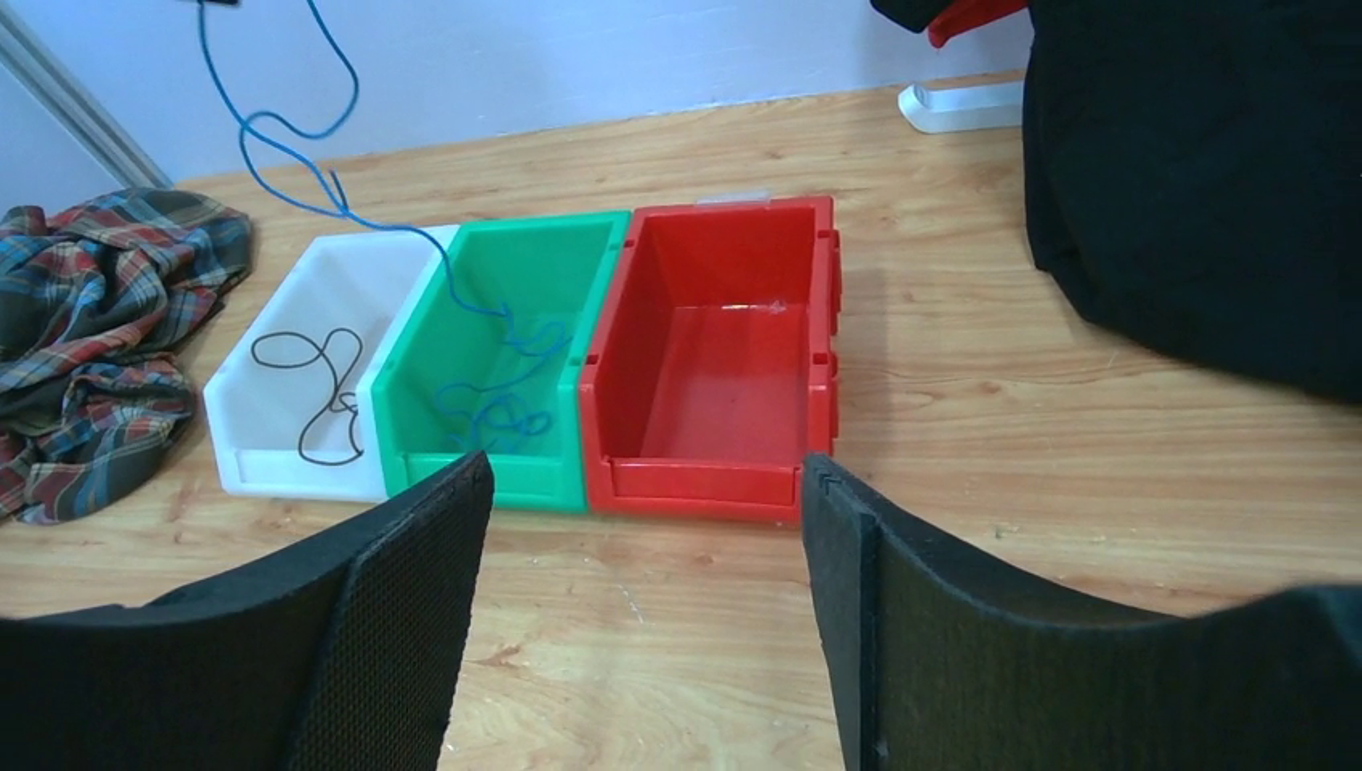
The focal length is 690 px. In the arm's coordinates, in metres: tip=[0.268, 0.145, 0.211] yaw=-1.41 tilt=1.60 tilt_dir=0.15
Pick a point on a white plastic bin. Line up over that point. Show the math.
White plastic bin: pixel (352, 285)
Spot straight below the gripper: (768, 733)
Error right in the picture ≈ -0.272 m
Error up in the picture ≈ 0.308 m
Picture right, in the arm's axes = (cos(yaw), sin(yaw)) = (cos(-1.41), sin(-1.41)) = (0.160, -0.987)
Picture up, in the arm's axes = (-sin(yaw), cos(yaw)) = (0.987, 0.160)
Move = error right × picture right + error up × picture up = -0.272 × (0.160, -0.987) + 0.308 × (0.987, 0.160) = (0.260, 0.318) m
New position = tip + move = (0.268, 0.145) + (0.260, 0.318) = (0.528, 0.463) m
Distance to move = √(0.260² + 0.318²) = 0.411 m
Lined up already (within 0.02 m)? 0.411 ≥ 0.02, so no
